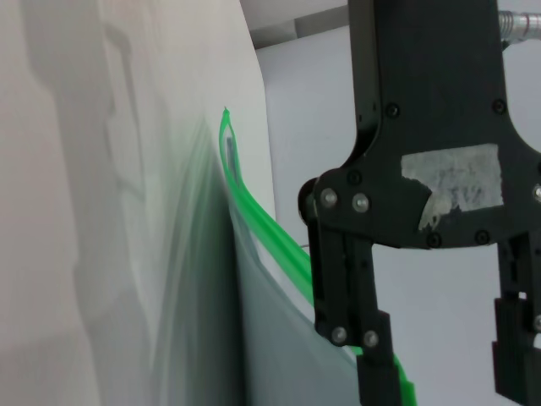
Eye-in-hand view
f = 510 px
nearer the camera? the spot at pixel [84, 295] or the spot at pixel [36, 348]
the spot at pixel [36, 348]
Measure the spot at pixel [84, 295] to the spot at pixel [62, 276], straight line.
1.3 cm
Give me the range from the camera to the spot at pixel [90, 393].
16.0 cm
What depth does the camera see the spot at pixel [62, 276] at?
15.4 cm
